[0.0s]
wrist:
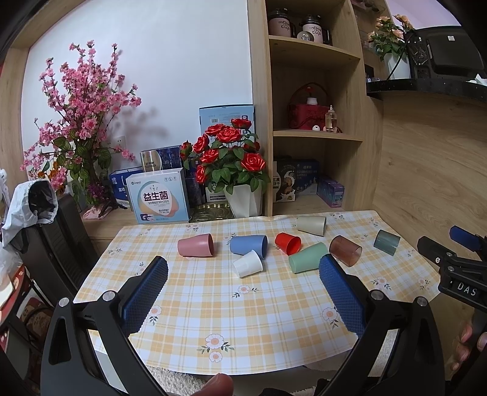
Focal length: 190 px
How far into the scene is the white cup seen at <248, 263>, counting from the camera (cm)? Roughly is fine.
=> 47 centimeters
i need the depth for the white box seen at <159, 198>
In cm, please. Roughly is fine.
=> 78 centimeters
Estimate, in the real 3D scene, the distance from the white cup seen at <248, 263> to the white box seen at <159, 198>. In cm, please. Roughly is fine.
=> 53 centimeters
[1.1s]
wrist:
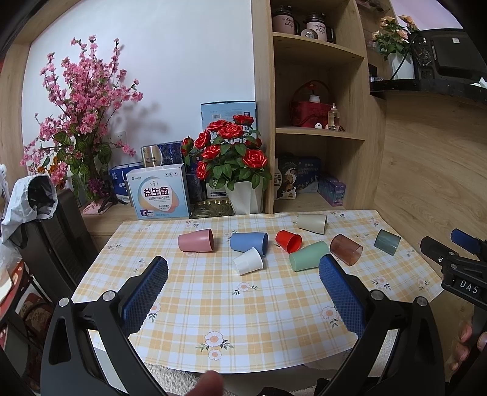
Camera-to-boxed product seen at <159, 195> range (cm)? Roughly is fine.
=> 78 centimeters
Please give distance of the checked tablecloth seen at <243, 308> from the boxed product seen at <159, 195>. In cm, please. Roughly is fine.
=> 61 centimeters
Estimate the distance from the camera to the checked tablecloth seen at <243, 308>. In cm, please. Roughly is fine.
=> 39 centimeters
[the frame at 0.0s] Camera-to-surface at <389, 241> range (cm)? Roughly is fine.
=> 48 centimeters
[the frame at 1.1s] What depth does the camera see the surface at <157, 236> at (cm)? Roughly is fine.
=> 66 centimeters
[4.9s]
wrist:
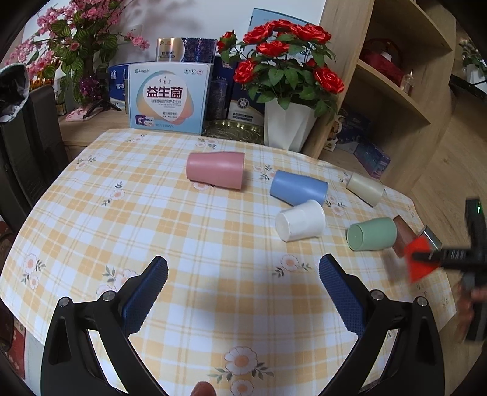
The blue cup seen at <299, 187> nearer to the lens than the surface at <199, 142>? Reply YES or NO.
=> YES
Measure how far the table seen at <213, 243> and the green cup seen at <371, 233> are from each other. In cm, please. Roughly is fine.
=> 29 centimeters
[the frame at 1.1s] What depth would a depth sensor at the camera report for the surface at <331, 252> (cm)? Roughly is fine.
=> 54 centimeters
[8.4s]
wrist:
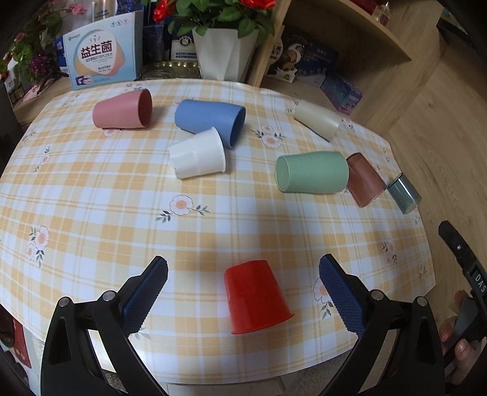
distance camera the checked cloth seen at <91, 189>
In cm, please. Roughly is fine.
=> 21 centimeters
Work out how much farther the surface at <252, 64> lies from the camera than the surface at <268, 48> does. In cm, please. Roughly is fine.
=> 8 centimeters
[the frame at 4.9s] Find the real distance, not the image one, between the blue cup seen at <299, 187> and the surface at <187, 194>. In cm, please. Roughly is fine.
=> 20 centimeters
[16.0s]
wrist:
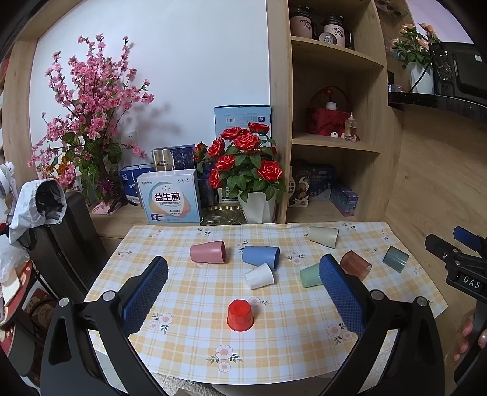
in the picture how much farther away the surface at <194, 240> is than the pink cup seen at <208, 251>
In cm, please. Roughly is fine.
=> 13 centimeters
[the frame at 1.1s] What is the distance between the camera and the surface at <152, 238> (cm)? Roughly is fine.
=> 64 centimeters
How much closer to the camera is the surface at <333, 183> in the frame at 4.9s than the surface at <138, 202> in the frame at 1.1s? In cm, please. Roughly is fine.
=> 30 centimeters
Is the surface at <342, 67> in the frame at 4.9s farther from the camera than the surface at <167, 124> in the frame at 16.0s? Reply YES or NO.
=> NO
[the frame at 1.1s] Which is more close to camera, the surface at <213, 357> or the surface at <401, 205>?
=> The surface at <213, 357>
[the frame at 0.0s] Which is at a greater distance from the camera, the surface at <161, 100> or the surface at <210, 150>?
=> The surface at <161, 100>
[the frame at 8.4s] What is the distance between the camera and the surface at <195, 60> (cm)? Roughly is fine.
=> 54 centimeters
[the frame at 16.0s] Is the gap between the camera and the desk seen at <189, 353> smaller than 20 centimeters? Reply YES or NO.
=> NO
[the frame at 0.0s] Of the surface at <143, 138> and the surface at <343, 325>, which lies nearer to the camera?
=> The surface at <343, 325>
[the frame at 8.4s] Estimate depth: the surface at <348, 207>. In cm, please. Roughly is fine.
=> 31 centimeters
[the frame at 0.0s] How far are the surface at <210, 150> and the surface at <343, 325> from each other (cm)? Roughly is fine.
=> 64 centimeters
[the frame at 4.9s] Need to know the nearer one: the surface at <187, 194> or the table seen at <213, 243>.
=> The table seen at <213, 243>
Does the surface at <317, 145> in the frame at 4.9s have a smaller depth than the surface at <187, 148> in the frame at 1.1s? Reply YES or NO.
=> YES
